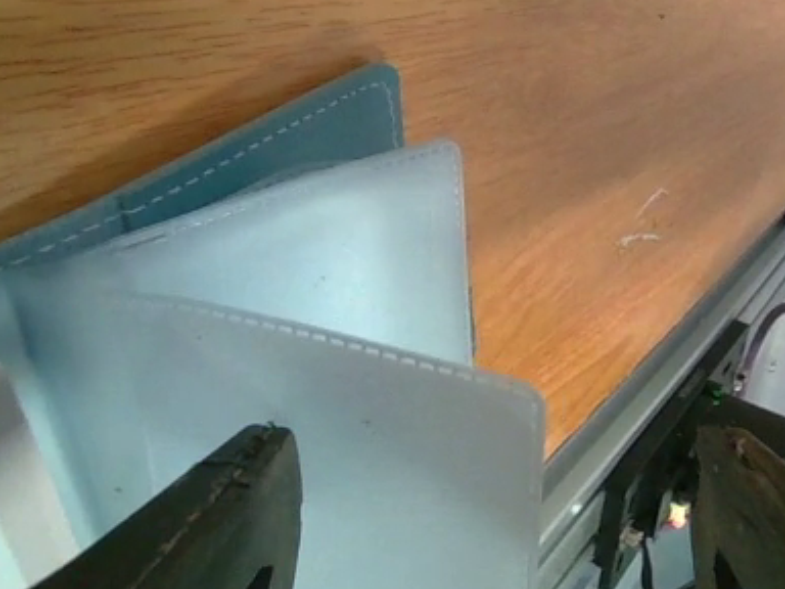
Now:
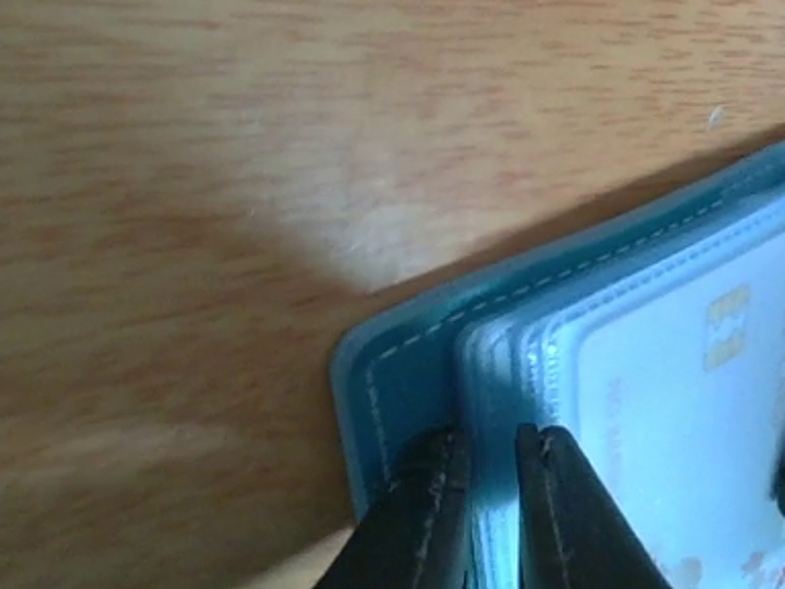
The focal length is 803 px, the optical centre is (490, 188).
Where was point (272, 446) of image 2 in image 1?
out of view
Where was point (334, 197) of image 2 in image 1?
out of view
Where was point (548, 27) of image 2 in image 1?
out of view
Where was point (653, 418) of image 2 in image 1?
out of view
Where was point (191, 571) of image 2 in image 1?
out of view
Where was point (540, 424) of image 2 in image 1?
moved
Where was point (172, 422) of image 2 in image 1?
out of view
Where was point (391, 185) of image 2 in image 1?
out of view
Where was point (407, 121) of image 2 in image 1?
out of view
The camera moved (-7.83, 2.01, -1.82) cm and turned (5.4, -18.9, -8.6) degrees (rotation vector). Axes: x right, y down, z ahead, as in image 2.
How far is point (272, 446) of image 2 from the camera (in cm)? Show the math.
Same point in image 1: out of view, so can't triangulate
Estimated depth ≈ 8.5 cm
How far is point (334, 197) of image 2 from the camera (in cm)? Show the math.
Same point in image 1: out of view, so can't triangulate
Estimated depth ≈ 7.9 cm
